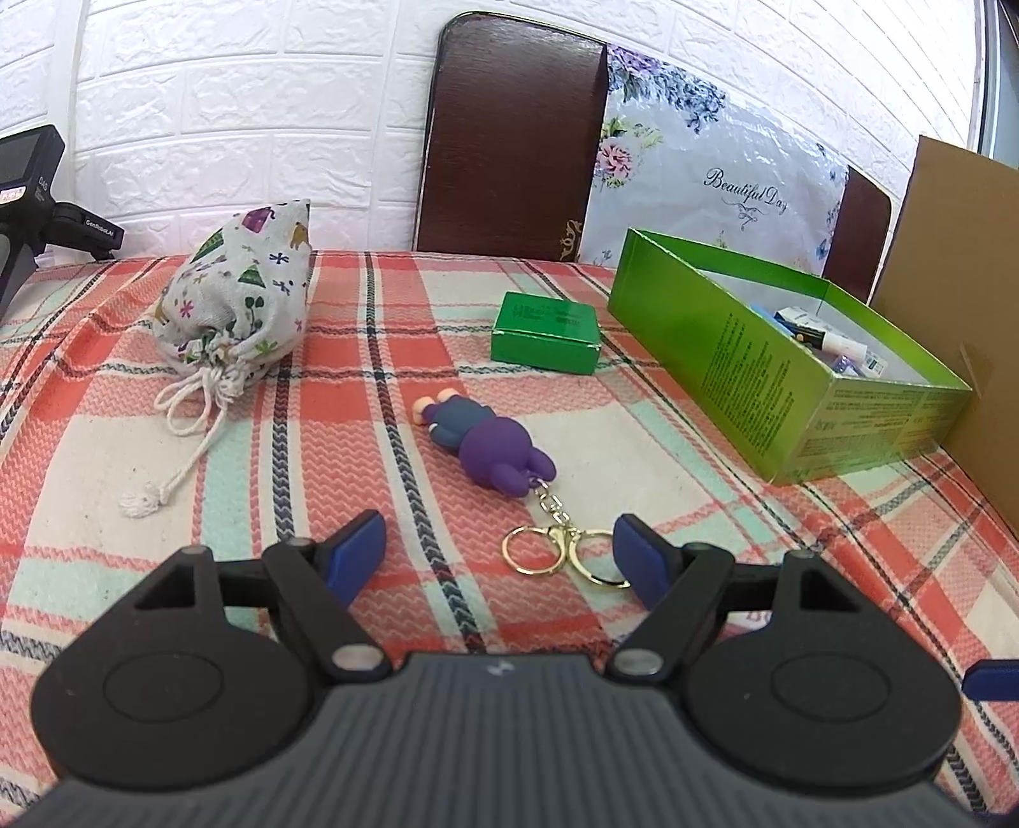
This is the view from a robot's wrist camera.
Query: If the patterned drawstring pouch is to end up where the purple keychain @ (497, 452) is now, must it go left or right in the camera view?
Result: Right
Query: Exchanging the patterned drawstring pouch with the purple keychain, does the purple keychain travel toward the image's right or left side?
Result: Left
